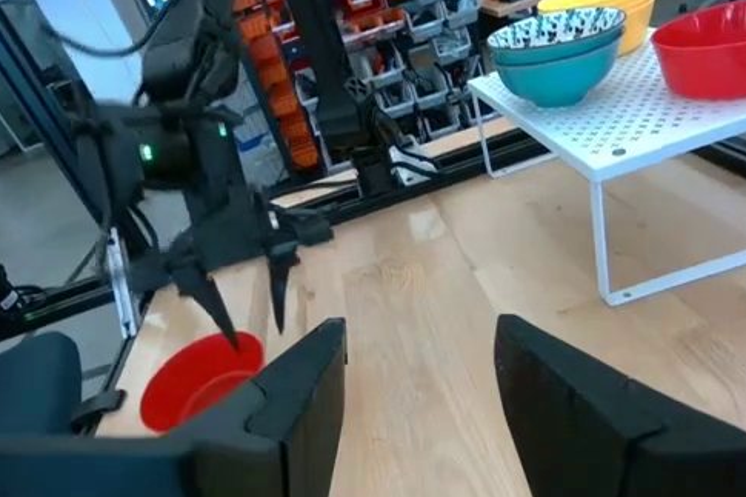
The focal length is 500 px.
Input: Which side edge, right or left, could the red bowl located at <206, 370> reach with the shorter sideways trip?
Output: Left
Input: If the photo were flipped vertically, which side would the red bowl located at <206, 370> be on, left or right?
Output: Left
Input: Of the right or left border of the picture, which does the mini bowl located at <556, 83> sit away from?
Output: Left
